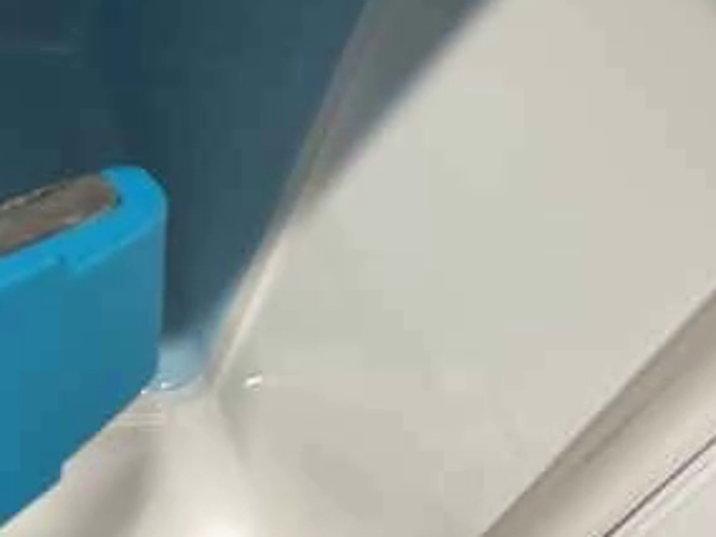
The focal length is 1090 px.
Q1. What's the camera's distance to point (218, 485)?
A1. Its depth is about 0.24m.

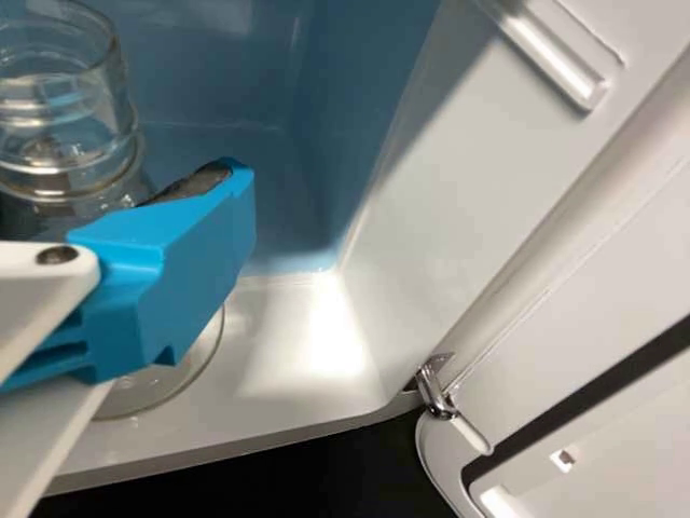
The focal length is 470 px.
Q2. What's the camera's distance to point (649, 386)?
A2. Its depth is about 0.13m.

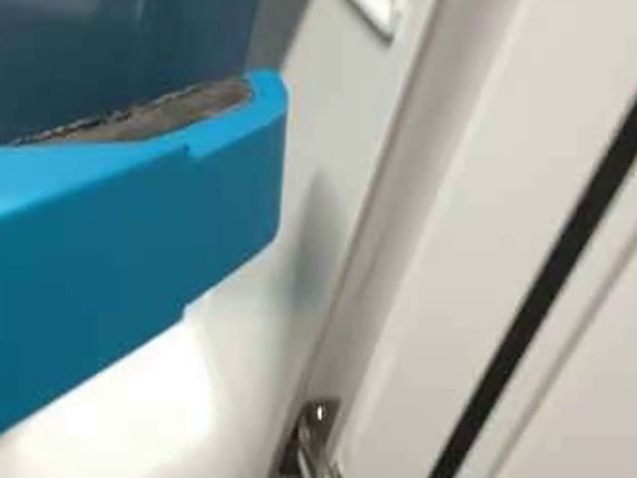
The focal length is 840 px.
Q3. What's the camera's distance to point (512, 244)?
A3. Its depth is about 0.17m.

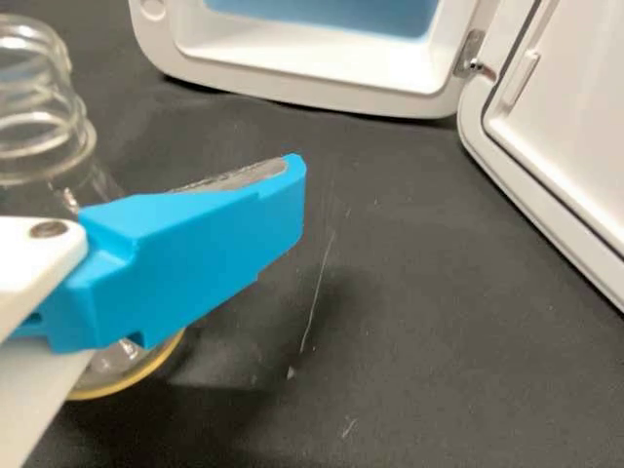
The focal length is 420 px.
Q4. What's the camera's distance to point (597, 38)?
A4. Its depth is about 0.23m.

